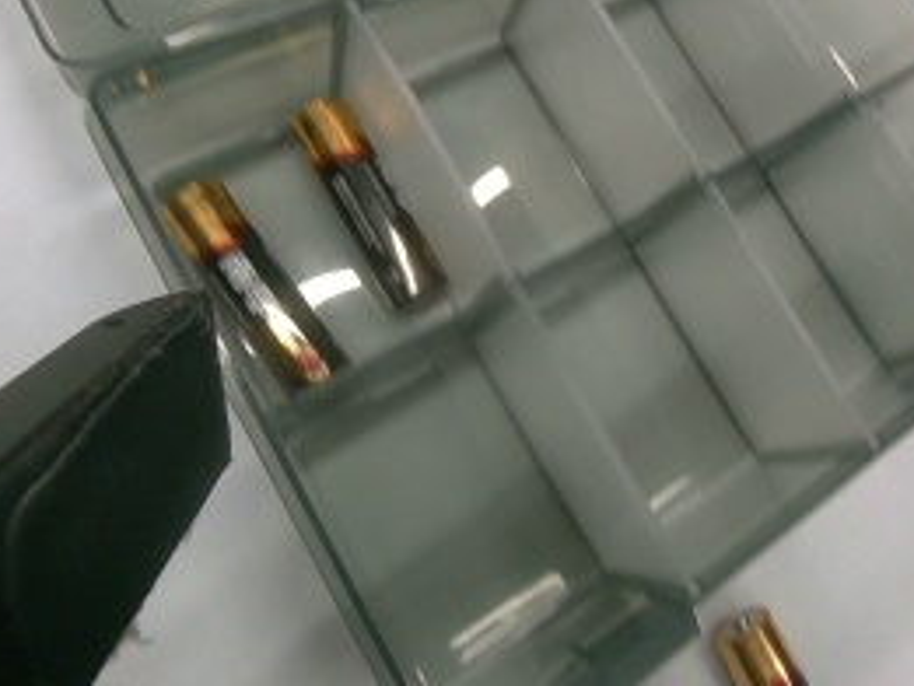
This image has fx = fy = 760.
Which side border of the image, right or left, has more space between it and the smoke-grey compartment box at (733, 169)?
Left
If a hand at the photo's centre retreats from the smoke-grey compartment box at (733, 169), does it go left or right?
Left
